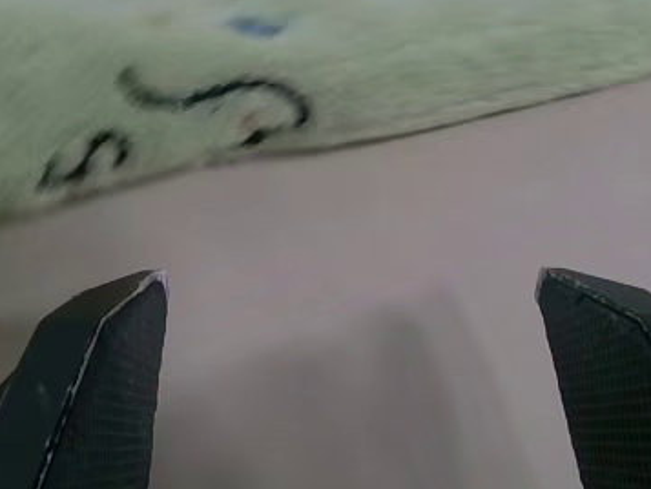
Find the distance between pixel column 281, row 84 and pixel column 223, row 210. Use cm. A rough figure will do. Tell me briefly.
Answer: My estimate is 3 centimeters.
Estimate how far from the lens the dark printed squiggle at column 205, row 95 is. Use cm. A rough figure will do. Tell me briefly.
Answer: Depth: 13 centimeters.
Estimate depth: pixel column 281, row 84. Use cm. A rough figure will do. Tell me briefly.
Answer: Close to 14 centimeters.
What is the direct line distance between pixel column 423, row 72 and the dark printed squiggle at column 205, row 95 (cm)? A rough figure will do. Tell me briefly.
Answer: Around 5 centimeters.
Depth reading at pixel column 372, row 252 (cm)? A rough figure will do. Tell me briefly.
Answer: Somewhere near 12 centimeters.
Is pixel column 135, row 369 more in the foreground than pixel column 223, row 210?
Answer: yes
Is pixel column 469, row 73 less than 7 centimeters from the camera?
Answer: no
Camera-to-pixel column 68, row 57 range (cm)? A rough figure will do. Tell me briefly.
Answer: I'd estimate 13 centimeters.
